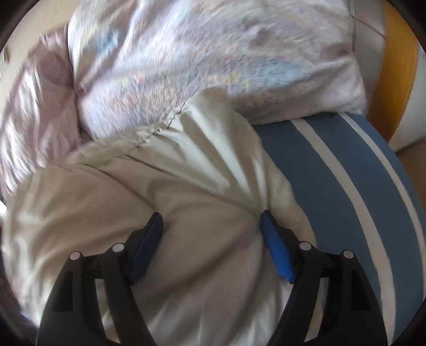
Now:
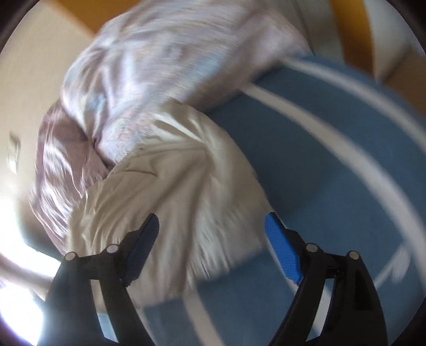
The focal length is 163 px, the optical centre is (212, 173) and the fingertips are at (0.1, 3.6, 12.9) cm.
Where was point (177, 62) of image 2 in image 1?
[248, 44]
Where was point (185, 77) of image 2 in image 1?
[245, 69]
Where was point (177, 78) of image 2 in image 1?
[234, 64]
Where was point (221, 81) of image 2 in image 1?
[282, 98]
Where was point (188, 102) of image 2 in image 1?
[234, 104]
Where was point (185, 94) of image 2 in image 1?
[234, 89]
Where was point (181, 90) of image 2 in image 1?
[231, 81]
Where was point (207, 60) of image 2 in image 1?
[283, 64]
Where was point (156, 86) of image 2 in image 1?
[201, 57]
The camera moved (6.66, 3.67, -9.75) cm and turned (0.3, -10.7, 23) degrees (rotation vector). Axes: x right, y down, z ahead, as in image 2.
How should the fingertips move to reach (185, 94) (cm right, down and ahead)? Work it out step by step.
Same point in image 1: (234, 89)
Lens distortion: large, but it mostly cancels out here
Without the rotation = (234, 89) rotated by (-0.3, 10.7, -23) degrees = (229, 80)
Parallax in x = 229 − 185 = 44 px
Pixels from centre = 229 − 212 = 17 px
Depth = (focal length × move right − pixels from centre × move ahead) ÷ parallax = (163 × 6.66 − 17 × (-9.75)) ÷ 44 = (1085.58 − (-165.75)) ÷ 44 = 1251.33 ÷ 44 = 28.4 cm
Right of the camera ≈ -5.1 cm
Down from the camera ≈ -15.3 cm
Offset = (right, down, depth) − fingertips = (-5.1, -15.3, 28.4) − (0.1, 3.6, 12.9) = (-5.2, -18.9, 15.5) cm
Would the fingertips close on that exact spot? no
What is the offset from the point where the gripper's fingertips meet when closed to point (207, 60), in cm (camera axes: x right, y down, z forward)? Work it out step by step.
Same point in image 1: (283, 64)
Lens distortion: too large to triangulate
Depth ≈ 24.2 cm
Right of the camera ≈ -0.8 cm
Down from the camera ≈ -20.5 cm
Offset = (right, down, depth) − fingertips = (-0.8, -20.5, 24.2) − (0.1, 3.6, 12.9) = (-0.9, -24.1, 11.3) cm
Would the fingertips close on that exact spot? no
